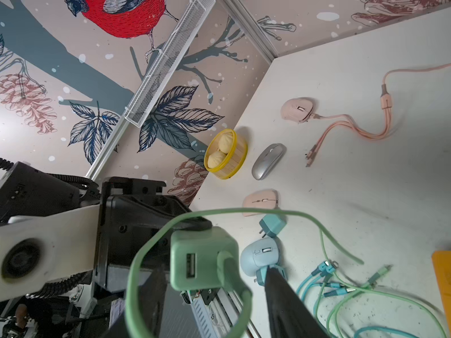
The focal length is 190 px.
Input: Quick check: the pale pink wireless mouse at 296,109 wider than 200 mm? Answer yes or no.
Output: no
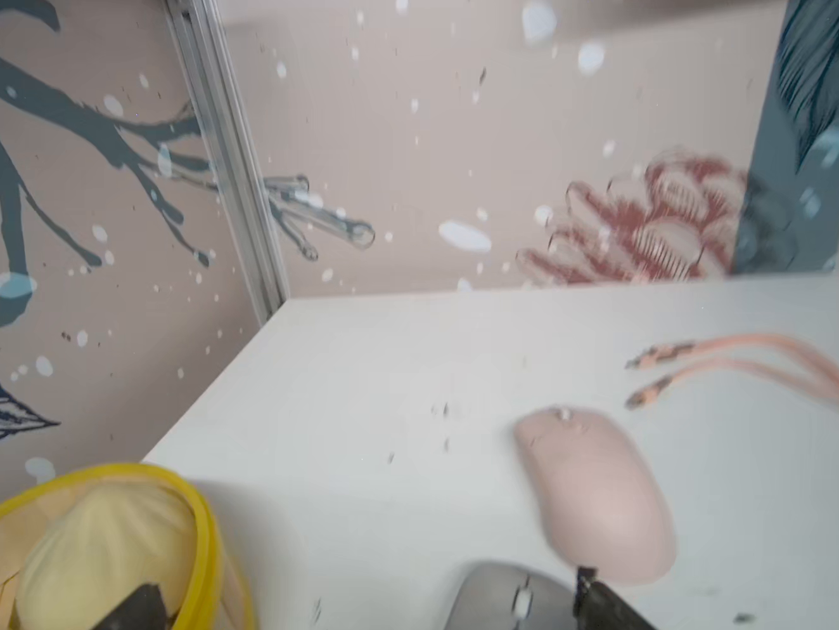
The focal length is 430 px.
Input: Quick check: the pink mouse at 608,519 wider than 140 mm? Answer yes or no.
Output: no
